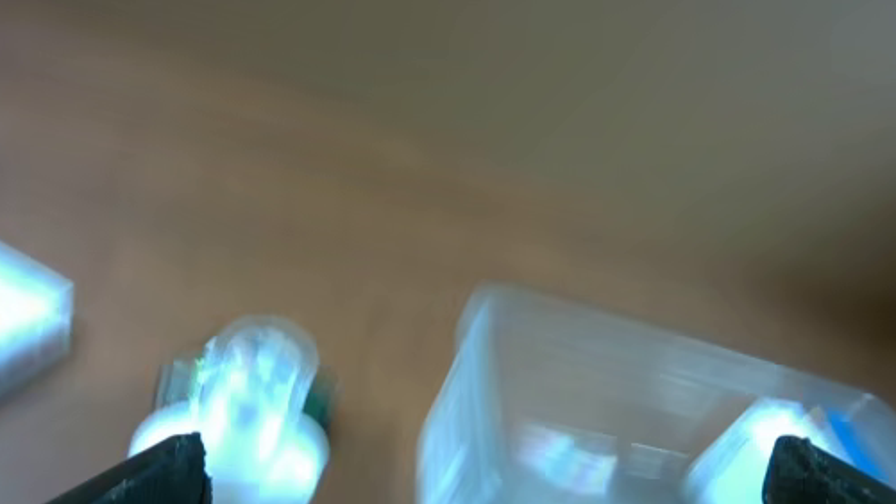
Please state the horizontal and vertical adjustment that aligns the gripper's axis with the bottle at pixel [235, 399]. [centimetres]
The alignment correction needed for the bottle at pixel [235, 399] in the end effector's frame is 7.4 centimetres to the left and 3.9 centimetres down.

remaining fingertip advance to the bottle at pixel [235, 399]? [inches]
Still 2.5 inches.

